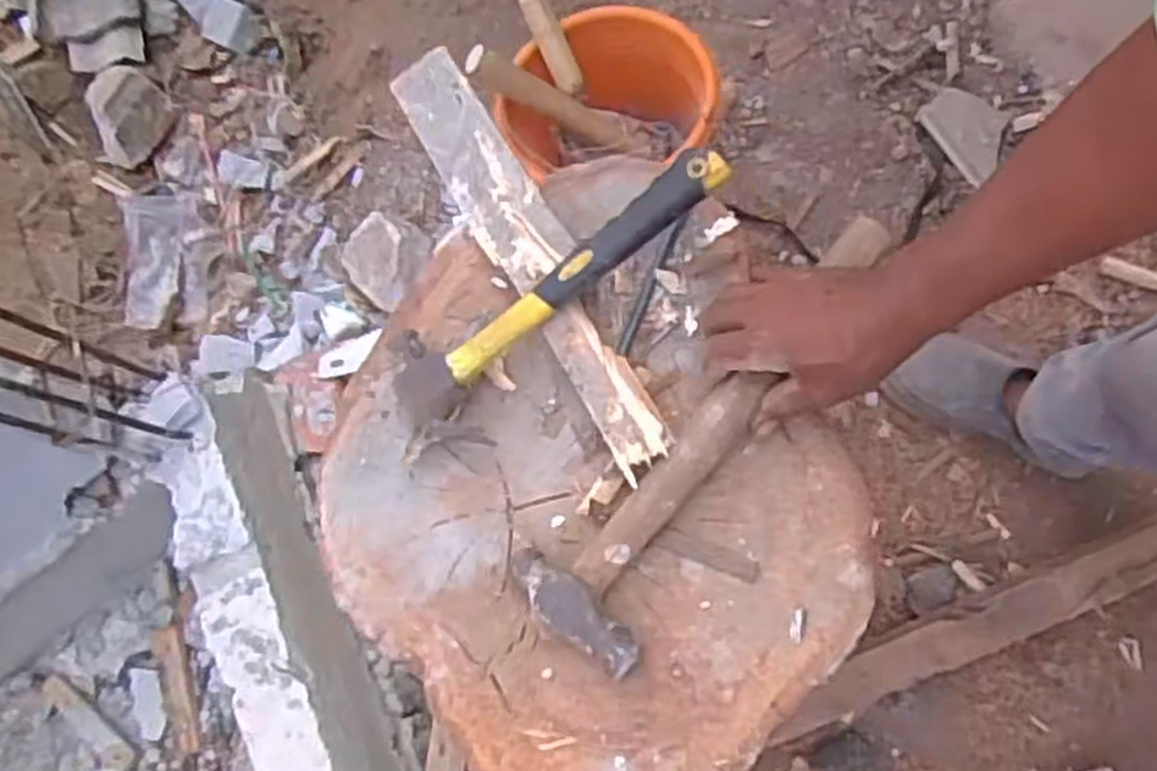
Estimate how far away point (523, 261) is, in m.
0.651
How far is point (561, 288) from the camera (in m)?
0.627
